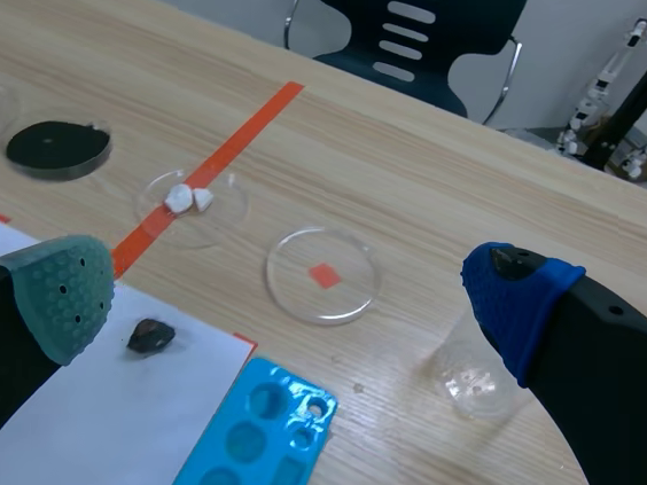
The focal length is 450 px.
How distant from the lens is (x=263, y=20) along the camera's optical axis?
4.051 ft

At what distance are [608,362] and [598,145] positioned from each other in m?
1.953

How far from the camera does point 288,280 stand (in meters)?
0.356

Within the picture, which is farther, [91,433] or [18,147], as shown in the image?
[18,147]

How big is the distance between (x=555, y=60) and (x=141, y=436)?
5.852ft

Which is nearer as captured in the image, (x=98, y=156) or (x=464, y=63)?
(x=98, y=156)

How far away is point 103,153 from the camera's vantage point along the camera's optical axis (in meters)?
0.404

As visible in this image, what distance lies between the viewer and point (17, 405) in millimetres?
87

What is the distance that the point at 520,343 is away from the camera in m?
0.092

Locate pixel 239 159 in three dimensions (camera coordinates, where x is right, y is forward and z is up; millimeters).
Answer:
(-81, 435, 79)

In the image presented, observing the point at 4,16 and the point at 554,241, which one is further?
the point at 4,16

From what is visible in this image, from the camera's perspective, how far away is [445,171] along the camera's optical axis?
0.475 metres

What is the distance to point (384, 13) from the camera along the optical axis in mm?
1057

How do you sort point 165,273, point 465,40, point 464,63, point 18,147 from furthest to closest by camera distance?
point 464,63 → point 465,40 → point 18,147 → point 165,273

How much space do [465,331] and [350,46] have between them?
3.473 feet

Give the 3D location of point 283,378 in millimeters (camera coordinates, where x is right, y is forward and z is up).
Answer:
(-20, 229, -70)

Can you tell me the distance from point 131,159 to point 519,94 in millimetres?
1643

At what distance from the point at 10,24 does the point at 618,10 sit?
172.0 centimetres

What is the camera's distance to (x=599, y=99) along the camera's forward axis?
158.6 cm

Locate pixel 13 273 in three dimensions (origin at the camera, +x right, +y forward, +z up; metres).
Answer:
(-0.057, 0.083, -0.006)

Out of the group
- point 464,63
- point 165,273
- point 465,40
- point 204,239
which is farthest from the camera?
point 464,63

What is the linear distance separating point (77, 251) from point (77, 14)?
0.594m

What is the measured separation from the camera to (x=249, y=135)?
46.1cm
